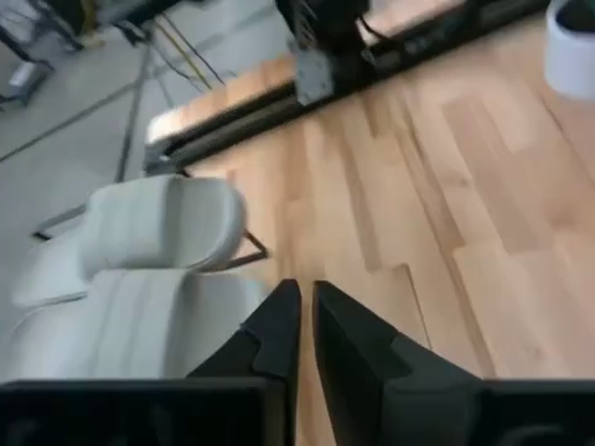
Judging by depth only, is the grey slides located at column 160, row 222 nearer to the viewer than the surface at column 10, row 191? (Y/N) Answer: Y
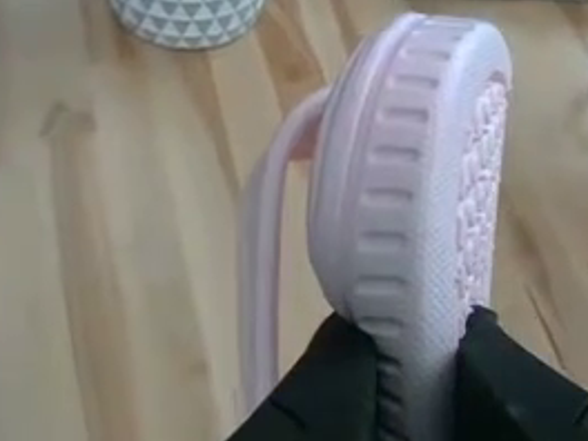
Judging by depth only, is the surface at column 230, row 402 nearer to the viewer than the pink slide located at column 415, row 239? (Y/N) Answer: N
